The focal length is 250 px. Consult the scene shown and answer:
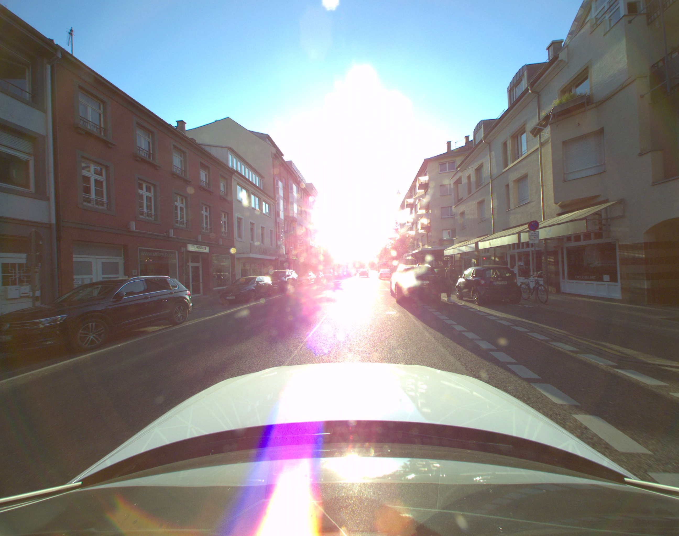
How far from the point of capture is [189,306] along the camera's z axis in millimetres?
8821

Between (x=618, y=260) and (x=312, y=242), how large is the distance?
43940 mm

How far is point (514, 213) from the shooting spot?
611 inches

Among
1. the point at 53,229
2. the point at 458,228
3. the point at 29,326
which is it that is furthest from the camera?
the point at 458,228

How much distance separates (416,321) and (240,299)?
33.7 feet

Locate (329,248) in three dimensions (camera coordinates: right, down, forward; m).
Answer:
(-2.35, -2.77, 39.47)

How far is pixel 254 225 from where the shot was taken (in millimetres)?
25033

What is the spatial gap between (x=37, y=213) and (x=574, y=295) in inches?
819

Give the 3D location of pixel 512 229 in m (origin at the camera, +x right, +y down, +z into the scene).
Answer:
(10.47, -2.26, 15.84)

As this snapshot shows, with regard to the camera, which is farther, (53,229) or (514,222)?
(514,222)

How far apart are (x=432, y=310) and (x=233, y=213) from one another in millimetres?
18058

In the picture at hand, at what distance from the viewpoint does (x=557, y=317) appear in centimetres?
728

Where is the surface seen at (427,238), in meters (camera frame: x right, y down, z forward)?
(12.60, -4.14, 38.23)

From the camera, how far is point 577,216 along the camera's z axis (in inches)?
375

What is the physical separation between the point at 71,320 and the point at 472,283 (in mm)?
12386

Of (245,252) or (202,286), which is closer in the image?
(202,286)

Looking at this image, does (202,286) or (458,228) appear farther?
(458,228)

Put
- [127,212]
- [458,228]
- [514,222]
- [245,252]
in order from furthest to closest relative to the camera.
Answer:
[458,228] > [245,252] > [514,222] > [127,212]

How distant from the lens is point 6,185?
26.2ft

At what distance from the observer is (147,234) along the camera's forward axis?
41.5 feet

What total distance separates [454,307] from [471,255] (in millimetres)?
14470

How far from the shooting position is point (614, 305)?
843 centimetres

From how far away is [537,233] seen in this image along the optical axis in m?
9.89
